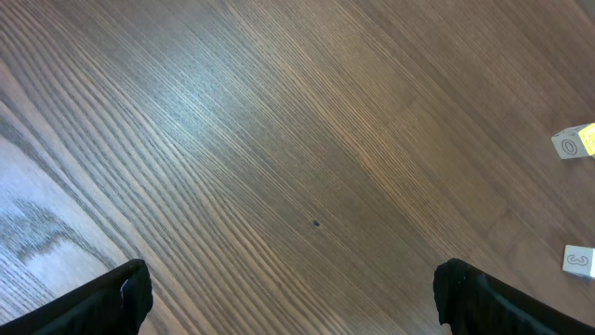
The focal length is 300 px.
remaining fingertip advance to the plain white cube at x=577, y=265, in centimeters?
18.1 cm
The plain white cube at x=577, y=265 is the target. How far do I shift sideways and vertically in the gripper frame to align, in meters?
0.311 m to the right, 0.171 m down
